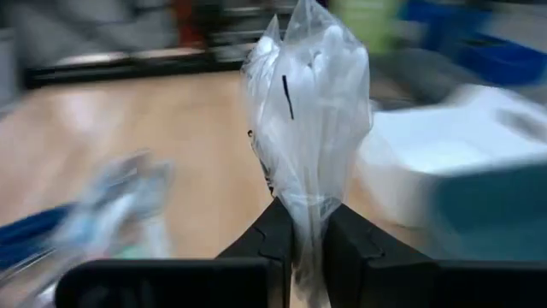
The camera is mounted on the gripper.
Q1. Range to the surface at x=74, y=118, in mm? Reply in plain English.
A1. From the lens, the surface at x=74, y=118 is about 465 millimeters away.

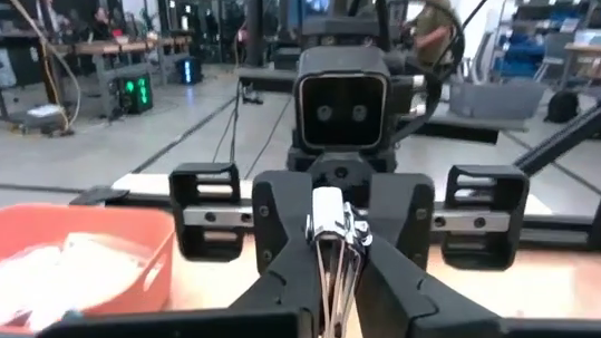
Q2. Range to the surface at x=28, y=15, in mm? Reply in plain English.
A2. From the lens, the surface at x=28, y=15 is about 3579 millimeters away.

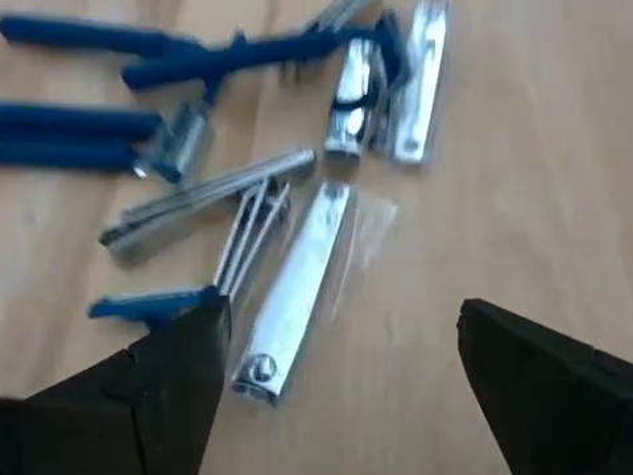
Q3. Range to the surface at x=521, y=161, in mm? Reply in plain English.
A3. From the lens, the surface at x=521, y=161 is about 174 millimeters away.

